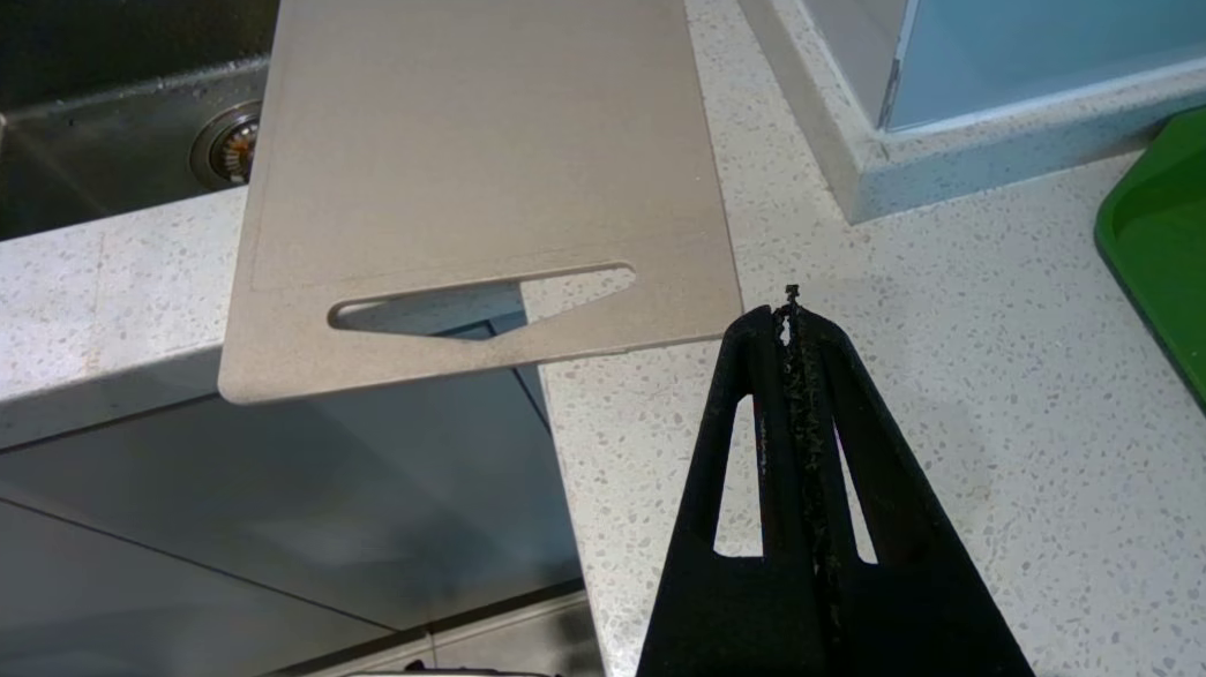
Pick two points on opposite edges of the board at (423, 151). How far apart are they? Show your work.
Actual span ≈ 26.0 cm
Edge pixels: (253, 175), (705, 112)
Span in the image = √((705 - 253)² + (175 - 112)²) = 456 px
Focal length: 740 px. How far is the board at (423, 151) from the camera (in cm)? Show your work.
Depth = focal length × actual span / span in the image = 740 × 26.0 / 456 = 42.2 cm
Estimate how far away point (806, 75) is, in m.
0.400
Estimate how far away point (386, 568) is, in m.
0.782
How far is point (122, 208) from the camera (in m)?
0.675
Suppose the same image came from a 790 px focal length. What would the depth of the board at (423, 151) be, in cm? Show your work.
Depth = focal length × actual span / span in the image = 790 × 26.0 / 456 = 45.0 cm
